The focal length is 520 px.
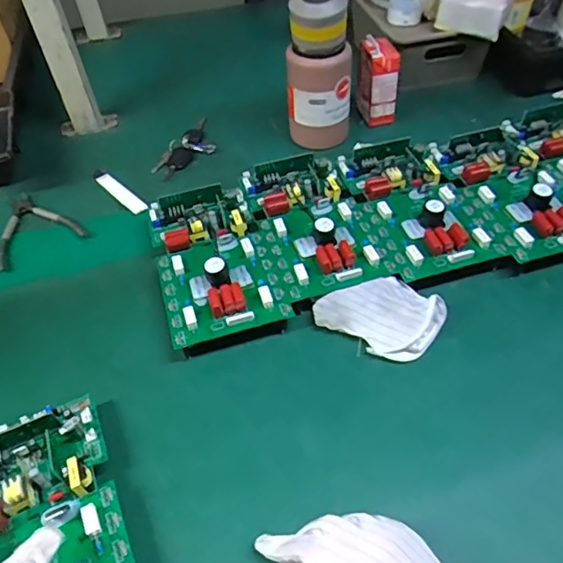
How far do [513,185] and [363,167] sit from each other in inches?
7.28

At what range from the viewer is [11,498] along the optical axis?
41.2cm

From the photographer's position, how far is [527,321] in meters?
0.548

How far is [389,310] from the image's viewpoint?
535 mm

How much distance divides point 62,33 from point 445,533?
75.0 cm

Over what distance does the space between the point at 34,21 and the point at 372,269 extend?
56.1 cm

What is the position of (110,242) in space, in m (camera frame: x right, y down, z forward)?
(-0.211, -0.048, 0.646)

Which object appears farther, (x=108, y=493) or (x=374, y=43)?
(x=374, y=43)

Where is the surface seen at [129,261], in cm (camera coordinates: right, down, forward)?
(-17.5, -2.4, 60.4)

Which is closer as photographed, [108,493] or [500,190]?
[108,493]

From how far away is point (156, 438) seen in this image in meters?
0.493

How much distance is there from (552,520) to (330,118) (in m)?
0.543

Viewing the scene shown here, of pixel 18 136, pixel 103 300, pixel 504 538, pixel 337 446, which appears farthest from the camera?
pixel 18 136

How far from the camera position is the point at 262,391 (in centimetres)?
51.8

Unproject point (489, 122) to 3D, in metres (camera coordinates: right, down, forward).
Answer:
(0.301, -0.230, 0.756)

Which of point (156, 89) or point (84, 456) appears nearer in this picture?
point (84, 456)

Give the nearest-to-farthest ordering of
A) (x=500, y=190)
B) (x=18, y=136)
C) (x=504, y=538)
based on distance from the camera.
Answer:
(x=504, y=538) → (x=500, y=190) → (x=18, y=136)

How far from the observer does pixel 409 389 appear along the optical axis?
19.64 inches

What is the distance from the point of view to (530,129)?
70.5 cm

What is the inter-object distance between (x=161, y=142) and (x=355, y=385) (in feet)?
1.642

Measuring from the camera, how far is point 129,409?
51.0 centimetres

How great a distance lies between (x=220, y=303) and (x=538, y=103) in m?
0.687

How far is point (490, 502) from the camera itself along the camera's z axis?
1.434 feet
